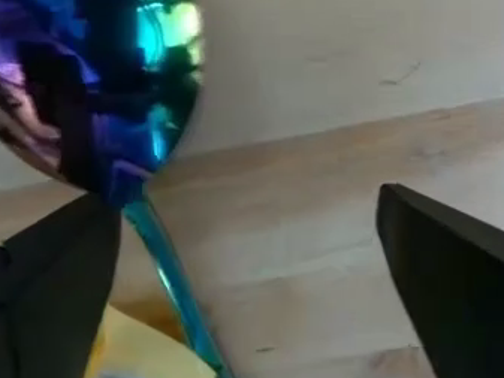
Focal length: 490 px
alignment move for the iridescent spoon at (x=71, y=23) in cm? left by 3.0 centimeters, up by 4.4 centimeters
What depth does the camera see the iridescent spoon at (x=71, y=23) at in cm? about 6.9 centimeters
